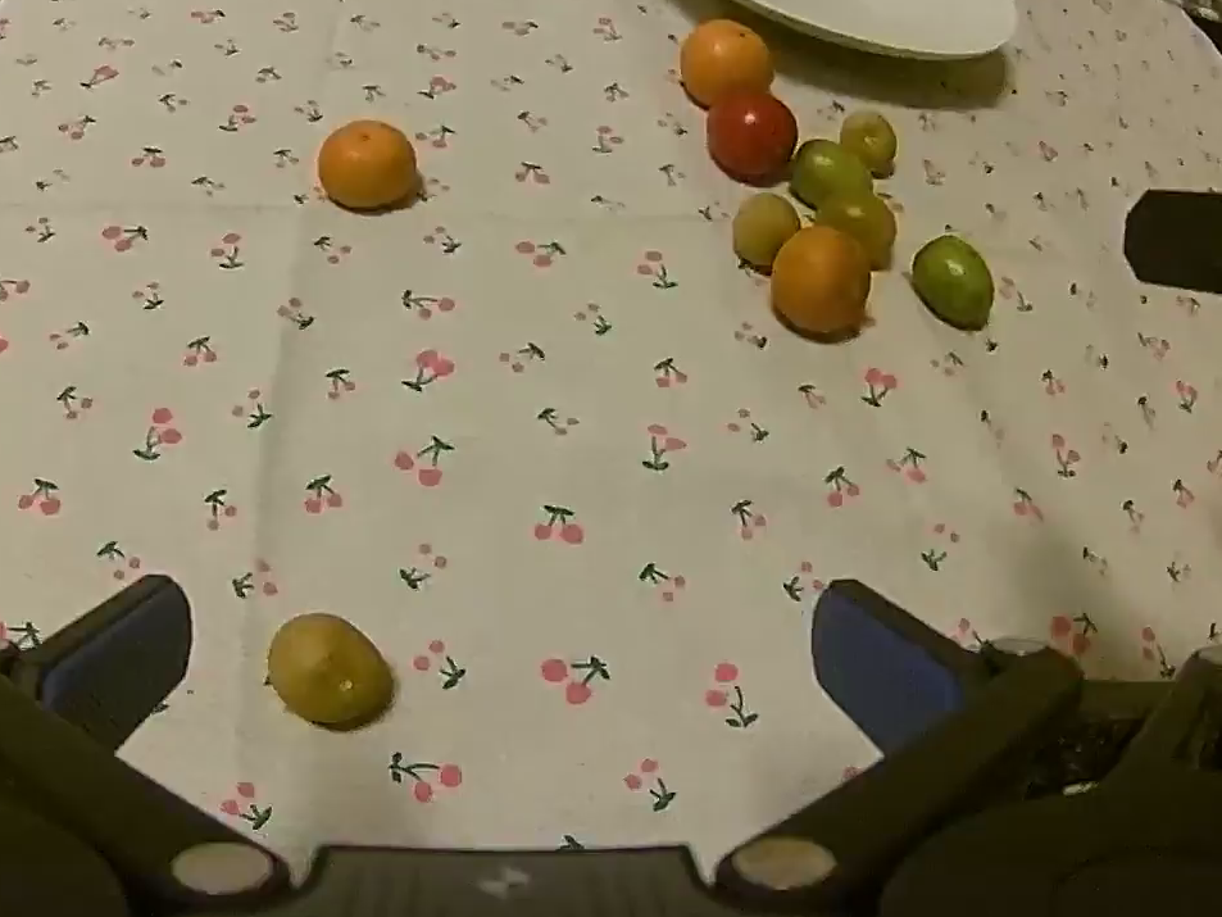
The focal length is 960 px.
If the camera stays put, does the small orange fruit @ (368, 168) need to go right or left to end up horizontally centred? -> Right
To be placed on the small orange fruit @ (368, 168), does the cherry-print cloth @ (510, 422) have to go down or up in the frame? -> Up
is a 10 millimetres opening between the fingers too small for the small orange fruit @ (368, 168)? (Y/N) -> Y
